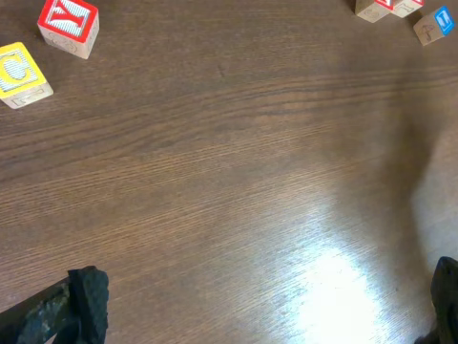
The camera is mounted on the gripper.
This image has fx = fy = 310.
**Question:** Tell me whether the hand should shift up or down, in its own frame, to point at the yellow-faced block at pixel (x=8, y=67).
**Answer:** up

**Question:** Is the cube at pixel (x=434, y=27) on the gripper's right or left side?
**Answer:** right

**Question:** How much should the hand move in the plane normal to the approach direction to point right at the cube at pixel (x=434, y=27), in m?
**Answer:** 0.225 right, 0.066 up

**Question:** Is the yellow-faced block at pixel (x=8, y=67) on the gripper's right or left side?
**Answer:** left

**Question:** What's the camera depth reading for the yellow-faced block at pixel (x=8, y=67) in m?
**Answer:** 0.202

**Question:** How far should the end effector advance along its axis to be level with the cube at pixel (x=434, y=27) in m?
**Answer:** 0.368

